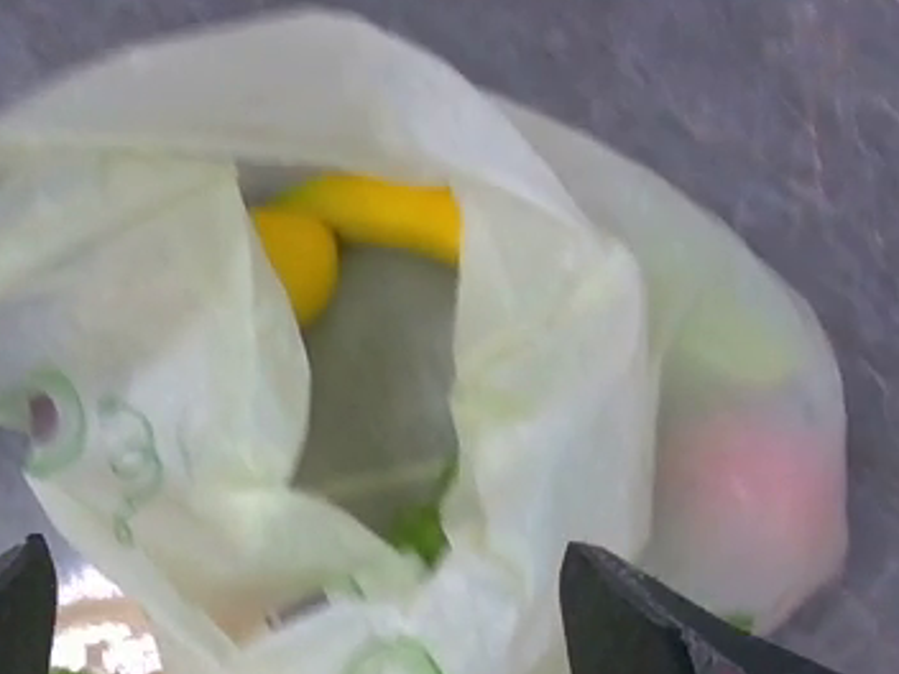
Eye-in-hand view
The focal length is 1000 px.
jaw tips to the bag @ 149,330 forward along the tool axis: 7.9 in.
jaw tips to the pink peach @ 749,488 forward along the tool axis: 6.2 in.
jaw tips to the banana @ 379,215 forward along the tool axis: 11.4 in.
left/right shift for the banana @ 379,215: 1.2 in right.
